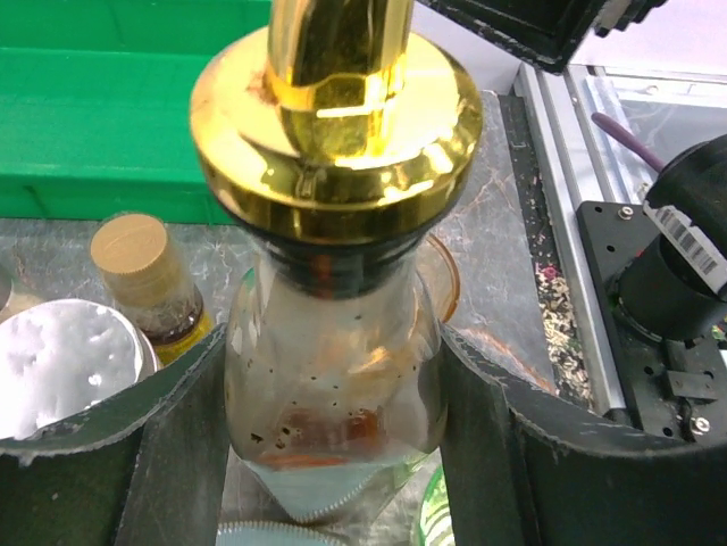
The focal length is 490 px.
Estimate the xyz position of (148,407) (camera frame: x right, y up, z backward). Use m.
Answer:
(-0.037, -0.023, -0.083)

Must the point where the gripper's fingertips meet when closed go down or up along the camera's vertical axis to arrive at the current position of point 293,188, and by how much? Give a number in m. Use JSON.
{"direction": "up", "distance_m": 0.031}

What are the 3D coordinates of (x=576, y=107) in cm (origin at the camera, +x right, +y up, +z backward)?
(21.5, 16.8, -50.3)

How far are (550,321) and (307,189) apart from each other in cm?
34.0

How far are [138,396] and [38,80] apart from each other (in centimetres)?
49.8

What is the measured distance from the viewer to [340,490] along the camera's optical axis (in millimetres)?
138

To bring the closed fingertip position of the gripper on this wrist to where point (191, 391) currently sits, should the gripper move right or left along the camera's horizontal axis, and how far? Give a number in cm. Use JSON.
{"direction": "left", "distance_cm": 2.5}

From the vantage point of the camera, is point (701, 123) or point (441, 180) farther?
point (701, 123)

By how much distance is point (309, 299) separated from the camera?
3.54 inches

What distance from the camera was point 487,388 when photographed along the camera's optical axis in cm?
9.4

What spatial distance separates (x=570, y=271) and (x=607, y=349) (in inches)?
2.77

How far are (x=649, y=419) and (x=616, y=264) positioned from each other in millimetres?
118

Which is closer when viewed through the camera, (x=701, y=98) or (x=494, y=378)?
(x=494, y=378)

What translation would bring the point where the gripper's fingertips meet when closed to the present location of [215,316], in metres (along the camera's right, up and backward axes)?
(-0.093, -0.010, -0.182)

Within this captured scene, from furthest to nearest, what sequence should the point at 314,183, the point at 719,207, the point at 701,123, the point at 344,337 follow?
1. the point at 701,123
2. the point at 719,207
3. the point at 344,337
4. the point at 314,183

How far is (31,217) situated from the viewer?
1.181 ft

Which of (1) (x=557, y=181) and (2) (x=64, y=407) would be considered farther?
(1) (x=557, y=181)

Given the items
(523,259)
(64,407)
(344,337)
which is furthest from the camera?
(523,259)

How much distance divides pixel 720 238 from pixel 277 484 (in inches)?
9.52

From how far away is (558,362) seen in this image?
34.8 centimetres

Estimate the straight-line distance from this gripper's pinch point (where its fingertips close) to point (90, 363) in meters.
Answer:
0.080

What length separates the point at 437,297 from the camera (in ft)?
0.816

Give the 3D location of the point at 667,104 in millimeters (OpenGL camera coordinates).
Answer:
(308, 172, -506)

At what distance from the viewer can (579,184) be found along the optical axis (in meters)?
0.433

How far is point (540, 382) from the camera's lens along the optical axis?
32.7 cm

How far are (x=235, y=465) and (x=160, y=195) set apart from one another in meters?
0.188

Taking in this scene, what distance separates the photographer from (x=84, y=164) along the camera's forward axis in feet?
1.303
